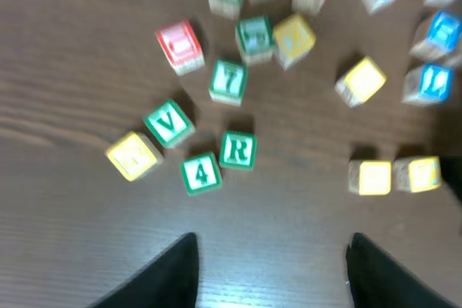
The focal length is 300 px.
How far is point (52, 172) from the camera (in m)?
0.269
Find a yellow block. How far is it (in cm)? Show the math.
Pixel: (293, 35)
Opposite edges: (283, 22), (305, 53)
Span in the image = sqrt((305 - 283)^2 + (53 - 22)^2) = 38 px
Actual span: about 3.5 cm
Depth = focal length * actual span / span in the image = 300 * 3.5 / 38 = 27.6 cm
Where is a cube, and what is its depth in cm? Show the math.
Pixel: (133, 154)
Opposite edges: (120, 138), (147, 173)
Span in the image = sqrt((147 - 120)^2 + (173 - 138)^2) = 44 px
Actual span: about 3.7 cm
Depth = focal length * actual span / span in the image = 300 * 3.7 / 44 = 25.2 cm
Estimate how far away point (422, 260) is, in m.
0.317
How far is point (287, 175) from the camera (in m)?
0.299
